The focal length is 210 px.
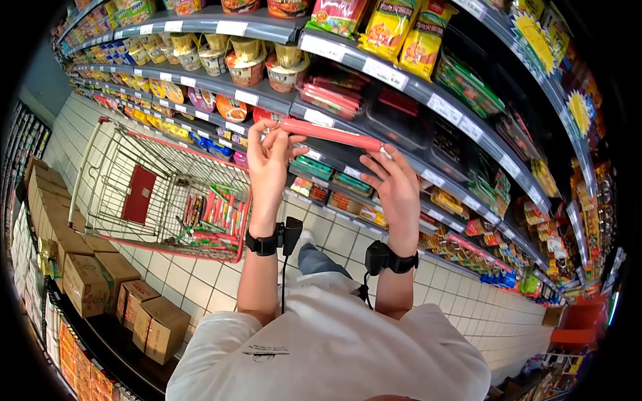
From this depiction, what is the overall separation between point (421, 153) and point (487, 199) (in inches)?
14.63

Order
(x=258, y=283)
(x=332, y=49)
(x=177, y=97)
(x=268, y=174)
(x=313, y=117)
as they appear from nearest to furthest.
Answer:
(x=268, y=174) → (x=258, y=283) → (x=332, y=49) → (x=313, y=117) → (x=177, y=97)

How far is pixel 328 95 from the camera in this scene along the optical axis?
1.904 ft

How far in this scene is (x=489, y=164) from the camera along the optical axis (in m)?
0.720

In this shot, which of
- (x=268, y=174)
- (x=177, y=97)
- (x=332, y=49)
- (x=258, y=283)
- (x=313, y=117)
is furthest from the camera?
(x=177, y=97)

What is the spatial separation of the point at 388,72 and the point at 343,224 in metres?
1.251

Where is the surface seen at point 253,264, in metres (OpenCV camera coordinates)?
(-0.105, 0.107, 0.322)

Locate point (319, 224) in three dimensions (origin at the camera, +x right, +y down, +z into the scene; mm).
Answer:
(14, 176, 1490)

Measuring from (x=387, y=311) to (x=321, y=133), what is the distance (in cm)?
35.5

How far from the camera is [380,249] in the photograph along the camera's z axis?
32.8cm

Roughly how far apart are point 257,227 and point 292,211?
1.209m

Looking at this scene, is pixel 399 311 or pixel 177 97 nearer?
pixel 399 311

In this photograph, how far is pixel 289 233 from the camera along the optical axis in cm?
34.7

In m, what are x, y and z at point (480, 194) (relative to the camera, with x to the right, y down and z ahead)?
(0.630, -0.022, 0.617)

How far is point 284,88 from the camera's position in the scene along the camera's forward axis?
1.991 ft

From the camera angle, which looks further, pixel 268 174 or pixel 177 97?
pixel 177 97

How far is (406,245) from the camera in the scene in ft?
1.019

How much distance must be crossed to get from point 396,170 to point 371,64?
25.2 centimetres

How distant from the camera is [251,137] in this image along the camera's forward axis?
30.1cm

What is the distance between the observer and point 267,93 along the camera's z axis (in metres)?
0.613

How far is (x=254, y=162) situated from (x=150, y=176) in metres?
0.936

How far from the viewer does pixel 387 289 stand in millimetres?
351

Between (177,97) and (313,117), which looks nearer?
(313,117)
